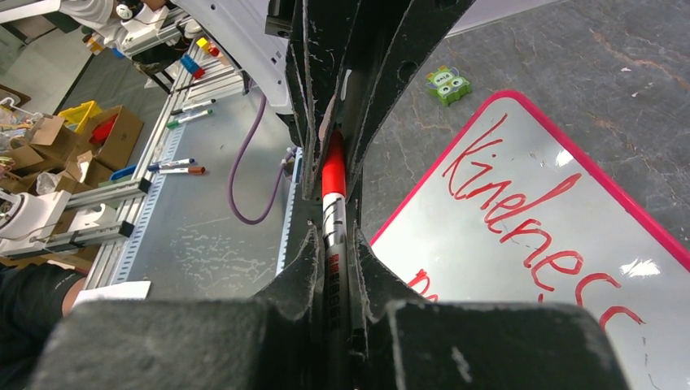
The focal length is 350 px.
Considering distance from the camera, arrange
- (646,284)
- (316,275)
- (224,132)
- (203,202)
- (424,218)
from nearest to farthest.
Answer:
(316,275) → (646,284) → (424,218) → (203,202) → (224,132)

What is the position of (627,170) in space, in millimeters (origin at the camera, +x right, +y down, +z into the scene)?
(336, -31, 412)

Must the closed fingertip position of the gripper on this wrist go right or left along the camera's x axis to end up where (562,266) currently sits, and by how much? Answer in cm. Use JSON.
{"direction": "right", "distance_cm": 14.5}

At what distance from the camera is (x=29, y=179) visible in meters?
2.206

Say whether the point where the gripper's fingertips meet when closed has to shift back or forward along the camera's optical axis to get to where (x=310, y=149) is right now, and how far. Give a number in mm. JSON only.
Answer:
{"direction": "forward", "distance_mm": 21}

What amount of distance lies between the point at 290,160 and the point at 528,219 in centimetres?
46.6

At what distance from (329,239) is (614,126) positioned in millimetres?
485

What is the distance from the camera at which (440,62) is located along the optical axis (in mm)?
625

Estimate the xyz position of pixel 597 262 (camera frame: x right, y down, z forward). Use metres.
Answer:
(0.154, 0.040, 0.211)

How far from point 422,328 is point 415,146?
1.768 feet

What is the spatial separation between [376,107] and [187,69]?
942 mm

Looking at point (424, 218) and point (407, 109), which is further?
point (407, 109)

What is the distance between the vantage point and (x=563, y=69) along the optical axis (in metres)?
0.516

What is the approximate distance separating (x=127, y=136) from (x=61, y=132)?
0.404 meters

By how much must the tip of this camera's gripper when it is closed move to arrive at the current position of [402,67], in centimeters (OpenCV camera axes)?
(2.6, -7.1, -0.2)

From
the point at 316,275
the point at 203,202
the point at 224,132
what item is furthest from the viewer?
the point at 224,132

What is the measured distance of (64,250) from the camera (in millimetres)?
783

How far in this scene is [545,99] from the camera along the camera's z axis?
0.503 m

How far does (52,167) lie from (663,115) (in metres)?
2.966

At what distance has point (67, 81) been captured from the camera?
3.827 m

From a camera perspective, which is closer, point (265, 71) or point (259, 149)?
point (265, 71)

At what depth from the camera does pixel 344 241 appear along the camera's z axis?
4.80 inches

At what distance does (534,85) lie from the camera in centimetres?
52.1

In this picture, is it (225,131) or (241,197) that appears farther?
(225,131)

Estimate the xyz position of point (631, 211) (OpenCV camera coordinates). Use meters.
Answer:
(0.165, 0.009, 0.199)

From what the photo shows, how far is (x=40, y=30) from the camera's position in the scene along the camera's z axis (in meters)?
4.724

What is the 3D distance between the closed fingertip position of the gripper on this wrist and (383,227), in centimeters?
25.2
